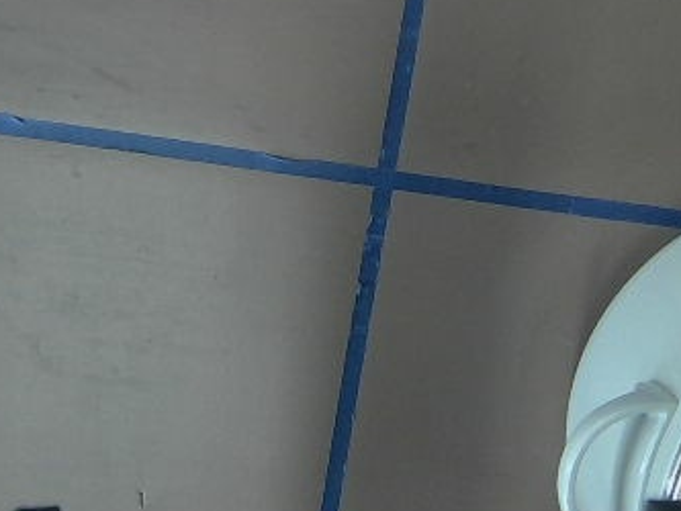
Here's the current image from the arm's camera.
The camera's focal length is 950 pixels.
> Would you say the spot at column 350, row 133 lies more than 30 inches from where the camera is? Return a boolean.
false
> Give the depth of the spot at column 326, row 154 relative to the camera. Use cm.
~48.5 centimeters
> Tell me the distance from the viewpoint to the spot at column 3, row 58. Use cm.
~46.2 centimeters
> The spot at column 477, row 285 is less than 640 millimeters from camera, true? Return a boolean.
true
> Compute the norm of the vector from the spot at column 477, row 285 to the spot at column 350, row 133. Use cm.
~10.5 centimeters
